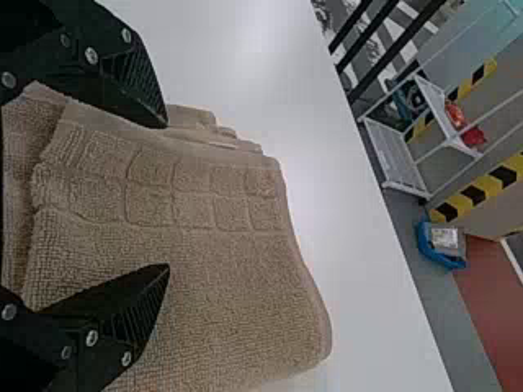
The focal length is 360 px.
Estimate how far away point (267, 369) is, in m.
0.228
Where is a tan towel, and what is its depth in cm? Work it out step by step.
Position in the image: (146, 198)
Opposite edges: (32, 241), (301, 262)
Size in the image = √((301 - 32)² + (262 - 241)²) = 270 px
Actual size ≈ 17.7 cm
Depth = focal length · actual size / size in the image = 360 · 17.7 / 270 = 23.6 cm
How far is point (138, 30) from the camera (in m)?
0.371
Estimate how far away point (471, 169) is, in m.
2.068
